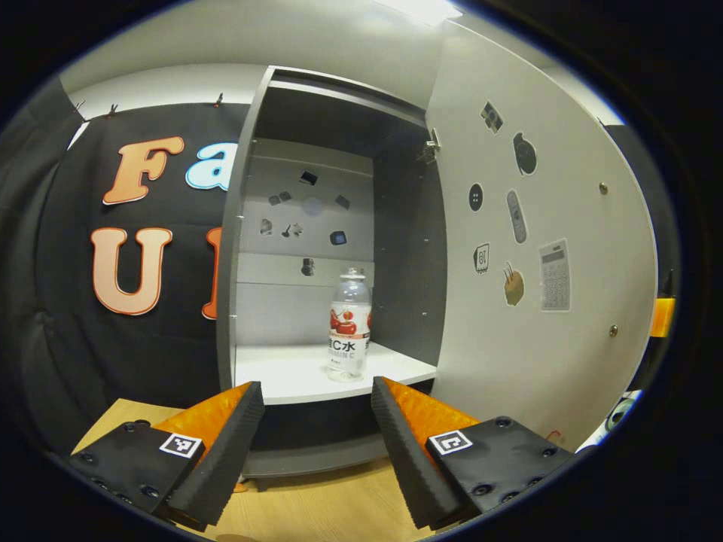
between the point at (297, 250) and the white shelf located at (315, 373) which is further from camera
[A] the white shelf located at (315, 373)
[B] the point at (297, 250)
[B]
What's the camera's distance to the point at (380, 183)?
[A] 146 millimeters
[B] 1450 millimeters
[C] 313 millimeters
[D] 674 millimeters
[D]
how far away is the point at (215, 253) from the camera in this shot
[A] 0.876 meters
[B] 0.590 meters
[B]
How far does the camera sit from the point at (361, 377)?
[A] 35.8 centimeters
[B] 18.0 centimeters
[A]
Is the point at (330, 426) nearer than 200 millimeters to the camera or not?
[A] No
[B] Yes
[A]
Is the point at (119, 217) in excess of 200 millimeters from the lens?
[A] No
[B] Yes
[B]
